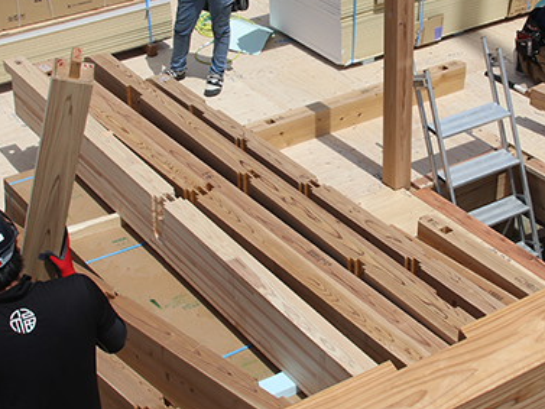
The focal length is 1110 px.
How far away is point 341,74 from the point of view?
29.9ft

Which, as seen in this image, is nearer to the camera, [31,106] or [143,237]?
[143,237]

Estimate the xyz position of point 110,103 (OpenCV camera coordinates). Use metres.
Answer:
(-1.09, -0.69, 7.62)

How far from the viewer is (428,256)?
5.97 meters

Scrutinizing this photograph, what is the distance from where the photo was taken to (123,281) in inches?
247

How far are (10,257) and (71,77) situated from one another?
97cm

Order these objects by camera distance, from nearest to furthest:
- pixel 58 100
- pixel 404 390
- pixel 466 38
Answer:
1. pixel 404 390
2. pixel 58 100
3. pixel 466 38

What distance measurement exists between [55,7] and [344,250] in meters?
4.06

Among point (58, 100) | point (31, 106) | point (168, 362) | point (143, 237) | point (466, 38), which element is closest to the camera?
point (58, 100)

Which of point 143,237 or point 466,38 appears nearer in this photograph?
point 143,237

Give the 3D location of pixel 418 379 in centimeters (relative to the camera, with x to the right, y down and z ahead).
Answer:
(29, 34, 218)

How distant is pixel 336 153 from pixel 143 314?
2.70m

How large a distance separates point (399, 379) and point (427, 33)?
748 centimetres

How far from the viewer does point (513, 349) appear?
223cm

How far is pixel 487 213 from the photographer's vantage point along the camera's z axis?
7227 millimetres

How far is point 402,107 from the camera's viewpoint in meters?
7.18

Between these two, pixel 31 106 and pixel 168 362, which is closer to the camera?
pixel 168 362

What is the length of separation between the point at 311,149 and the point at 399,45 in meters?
1.45

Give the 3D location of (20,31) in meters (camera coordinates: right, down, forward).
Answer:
(-1.97, -1.37, 8.82)

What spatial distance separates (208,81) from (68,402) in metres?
4.98

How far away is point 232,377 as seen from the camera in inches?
205

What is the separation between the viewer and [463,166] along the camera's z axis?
7.42 metres

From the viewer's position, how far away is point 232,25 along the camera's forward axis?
9927mm
